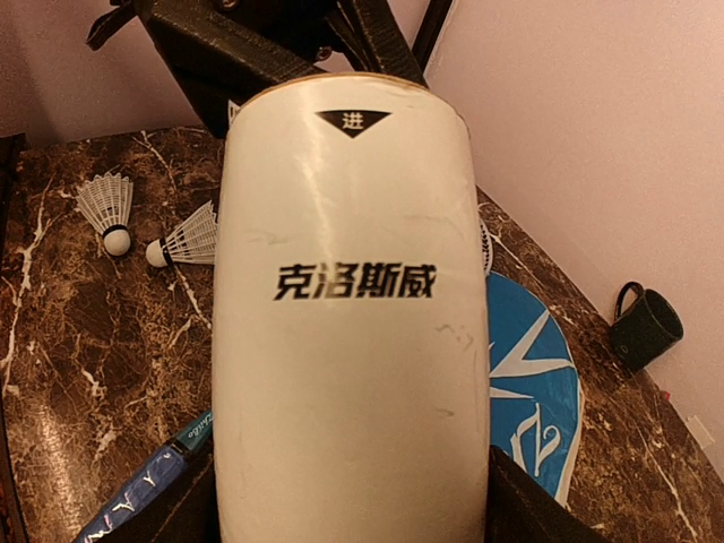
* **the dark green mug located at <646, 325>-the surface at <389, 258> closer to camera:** The surface at <389, 258>.
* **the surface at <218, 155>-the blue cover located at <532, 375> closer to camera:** The blue cover located at <532, 375>.
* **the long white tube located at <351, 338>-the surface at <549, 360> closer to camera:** The long white tube located at <351, 338>.
